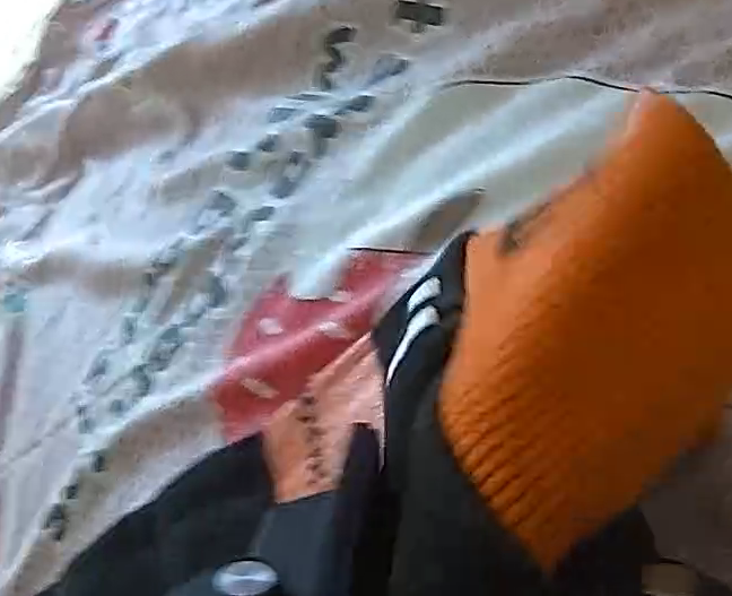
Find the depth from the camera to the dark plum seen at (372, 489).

I don't see a dark plum.

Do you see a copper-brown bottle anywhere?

no

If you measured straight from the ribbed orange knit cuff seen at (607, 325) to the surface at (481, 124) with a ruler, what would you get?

0.106m

